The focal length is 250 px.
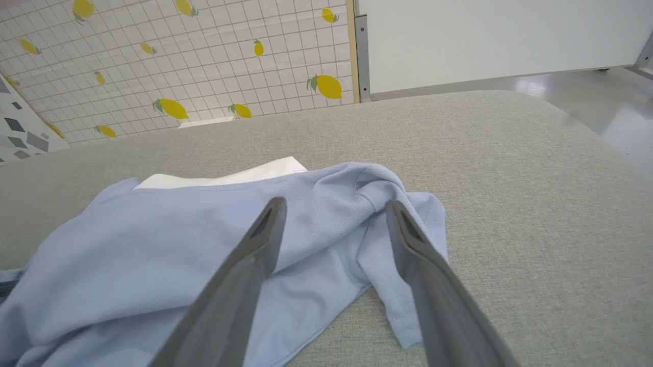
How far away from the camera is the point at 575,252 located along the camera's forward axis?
0.631 ft

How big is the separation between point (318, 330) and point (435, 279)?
0.128 m

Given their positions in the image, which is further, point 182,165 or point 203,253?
point 182,165

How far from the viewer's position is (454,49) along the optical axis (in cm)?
97.5

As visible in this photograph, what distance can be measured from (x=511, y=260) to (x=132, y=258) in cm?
28.1

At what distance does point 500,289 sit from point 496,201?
0.294 feet

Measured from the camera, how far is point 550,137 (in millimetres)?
299

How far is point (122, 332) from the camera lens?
165 millimetres

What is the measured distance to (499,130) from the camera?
0.316 metres

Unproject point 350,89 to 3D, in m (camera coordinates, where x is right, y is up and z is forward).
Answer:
(0.086, 0.331, 0.893)

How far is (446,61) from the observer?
100.7 centimetres

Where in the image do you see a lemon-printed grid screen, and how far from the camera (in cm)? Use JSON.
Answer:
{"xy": [153, 67], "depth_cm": 83.8}

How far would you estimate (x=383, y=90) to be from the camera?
3.575 ft

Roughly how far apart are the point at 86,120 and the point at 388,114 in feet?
4.016

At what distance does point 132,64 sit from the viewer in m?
0.829

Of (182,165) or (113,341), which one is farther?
(182,165)

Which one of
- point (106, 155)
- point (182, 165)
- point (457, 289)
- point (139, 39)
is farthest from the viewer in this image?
point (139, 39)

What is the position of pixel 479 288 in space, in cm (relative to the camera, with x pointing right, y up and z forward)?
(11.0, -7.6, 17.8)
